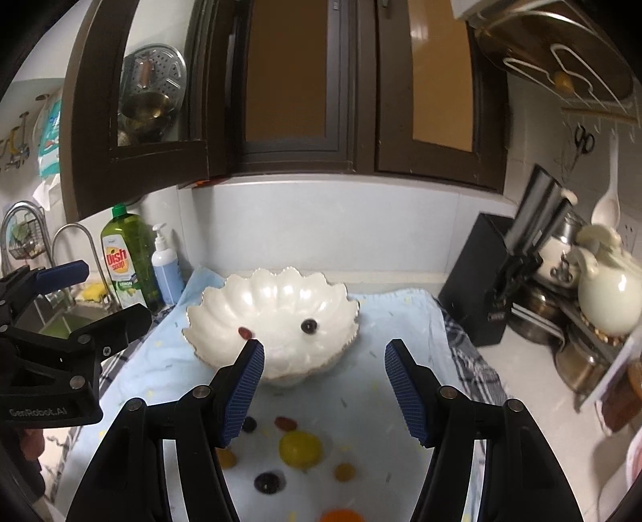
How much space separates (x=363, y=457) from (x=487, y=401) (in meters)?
0.211

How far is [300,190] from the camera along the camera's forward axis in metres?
0.446

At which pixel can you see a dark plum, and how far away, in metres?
(267, 482), 0.184 metres

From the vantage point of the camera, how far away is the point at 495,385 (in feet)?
1.000

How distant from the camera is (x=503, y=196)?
49.7cm

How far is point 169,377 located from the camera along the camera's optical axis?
0.312 meters

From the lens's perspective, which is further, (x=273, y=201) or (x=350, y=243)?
(x=350, y=243)

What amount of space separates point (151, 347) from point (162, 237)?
0.223 metres

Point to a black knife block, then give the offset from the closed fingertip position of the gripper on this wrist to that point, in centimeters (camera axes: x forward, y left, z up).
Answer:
(494,281), offset (20.1, -27.0, 2.8)

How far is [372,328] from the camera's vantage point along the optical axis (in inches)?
17.28

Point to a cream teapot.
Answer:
[610,289]

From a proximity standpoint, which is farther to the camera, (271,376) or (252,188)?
(252,188)

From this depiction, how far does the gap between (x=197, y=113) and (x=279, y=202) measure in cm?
24.5

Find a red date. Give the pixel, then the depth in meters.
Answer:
[245, 332], 0.399 meters

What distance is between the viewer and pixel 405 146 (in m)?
0.463

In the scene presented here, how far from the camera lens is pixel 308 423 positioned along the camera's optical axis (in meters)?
0.275

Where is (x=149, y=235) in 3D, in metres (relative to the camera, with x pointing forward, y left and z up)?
(0.428, 0.374, 0.087)

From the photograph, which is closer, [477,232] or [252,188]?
[477,232]

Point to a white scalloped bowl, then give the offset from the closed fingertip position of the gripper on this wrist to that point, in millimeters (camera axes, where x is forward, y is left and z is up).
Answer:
(241, 305), offset (339, 166, -22)

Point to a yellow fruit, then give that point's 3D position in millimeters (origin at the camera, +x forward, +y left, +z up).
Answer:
(300, 449), at (209, 25, -178)

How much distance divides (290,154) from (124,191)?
15.94 inches

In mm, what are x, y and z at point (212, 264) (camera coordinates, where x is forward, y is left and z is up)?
(516, 253, 26)

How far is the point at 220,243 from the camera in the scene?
19.43 inches
